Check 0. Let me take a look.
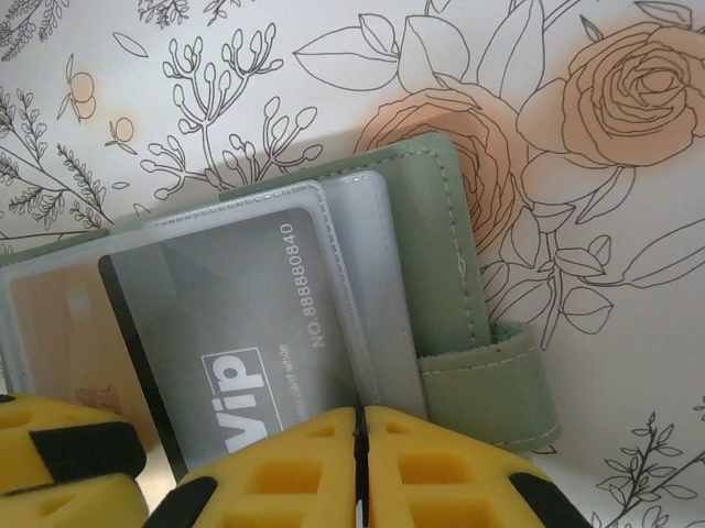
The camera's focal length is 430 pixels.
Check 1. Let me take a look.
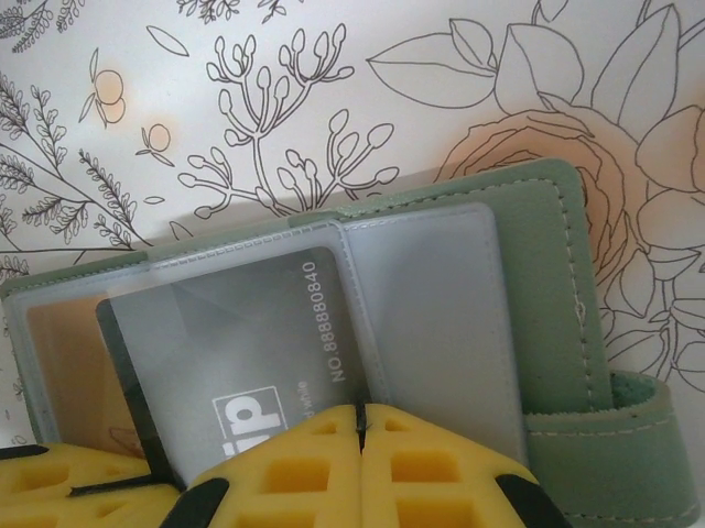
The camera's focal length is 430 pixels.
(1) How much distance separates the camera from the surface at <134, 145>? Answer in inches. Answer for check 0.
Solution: about 4.8 inches
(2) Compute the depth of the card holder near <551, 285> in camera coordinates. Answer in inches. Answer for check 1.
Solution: about 3.0 inches
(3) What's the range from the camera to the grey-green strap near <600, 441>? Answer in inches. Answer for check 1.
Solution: about 2.9 inches
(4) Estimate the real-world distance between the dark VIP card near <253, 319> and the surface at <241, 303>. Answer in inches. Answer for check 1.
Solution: about 0.2 inches
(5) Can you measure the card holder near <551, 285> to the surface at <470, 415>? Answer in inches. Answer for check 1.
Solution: about 1.1 inches
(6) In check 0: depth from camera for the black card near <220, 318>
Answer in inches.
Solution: about 3.8 inches
